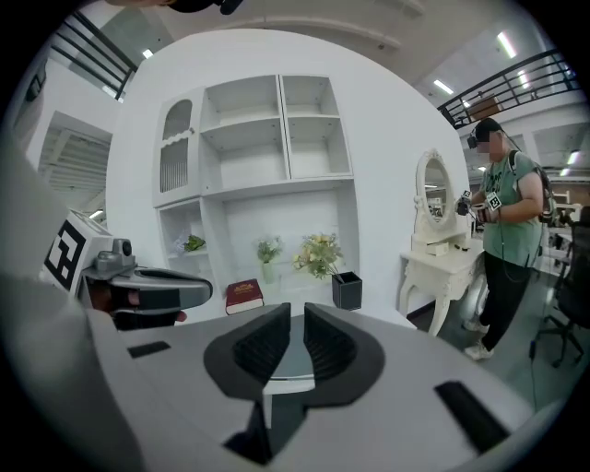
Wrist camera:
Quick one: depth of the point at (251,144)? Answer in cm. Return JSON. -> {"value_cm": 72.0}
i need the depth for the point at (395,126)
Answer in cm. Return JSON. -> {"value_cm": 81.3}
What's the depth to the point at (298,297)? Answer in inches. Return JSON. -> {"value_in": 23.6}
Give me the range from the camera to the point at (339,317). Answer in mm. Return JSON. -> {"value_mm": 77}
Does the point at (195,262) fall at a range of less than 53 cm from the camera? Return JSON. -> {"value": false}
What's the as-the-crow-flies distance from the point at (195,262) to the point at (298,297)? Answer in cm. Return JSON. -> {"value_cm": 71.2}
